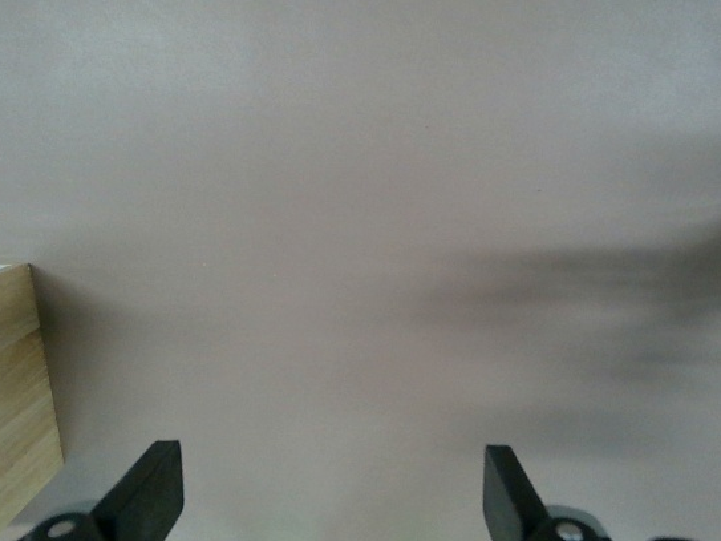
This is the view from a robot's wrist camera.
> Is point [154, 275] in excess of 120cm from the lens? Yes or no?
No.
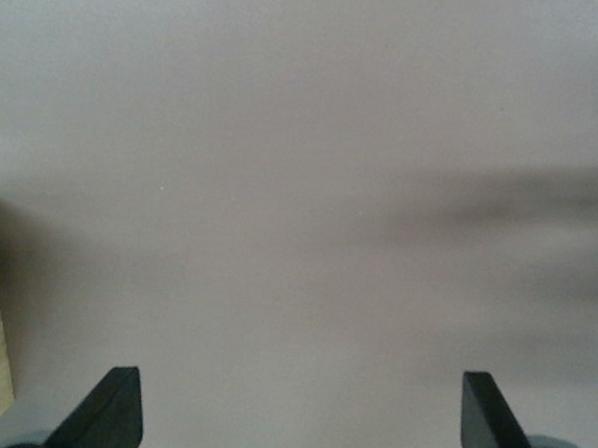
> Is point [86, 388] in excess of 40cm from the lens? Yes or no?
Yes.
